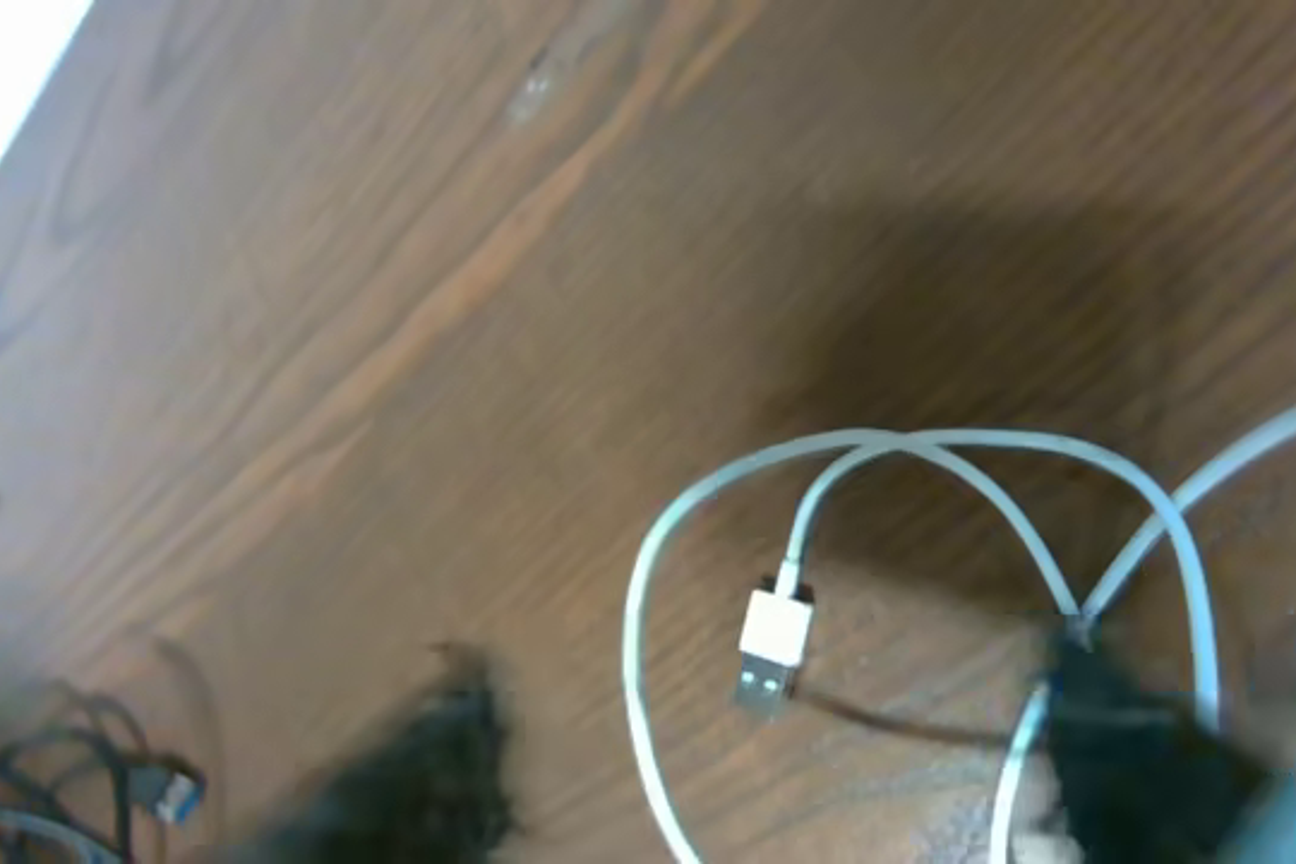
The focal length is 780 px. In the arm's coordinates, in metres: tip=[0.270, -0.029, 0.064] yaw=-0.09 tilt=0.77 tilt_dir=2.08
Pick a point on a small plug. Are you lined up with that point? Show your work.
Small plug: pixel (774, 634)
Where the gripper would land if it went straight down: (926, 659)
Gap right in the picture ~ -0.034 m
Gap up in the picture ~ 0.003 m
Picture right, in the arm's axes = (cos(yaw), sin(yaw)) = (cos(-0.09), sin(-0.09)) = (0.996, -0.090)
Picture up, in the arm's axes = (-sin(yaw), cos(yaw)) = (0.090, 0.996)
Move = gap right * picture right + gap up * picture up = -0.034 * (0.996, -0.090) + 0.003 * (0.090, 0.996) = (-0.034, 0.006) m
New position = tip + move = (0.270, -0.029) + (-0.034, 0.006) = (0.236, -0.023) m
Distance to move = sqrt((-0.034)**2 + 0.006**2) = 0.035 m
Lined up (within 0.02 m)? 0.035 >= 0.02, so no
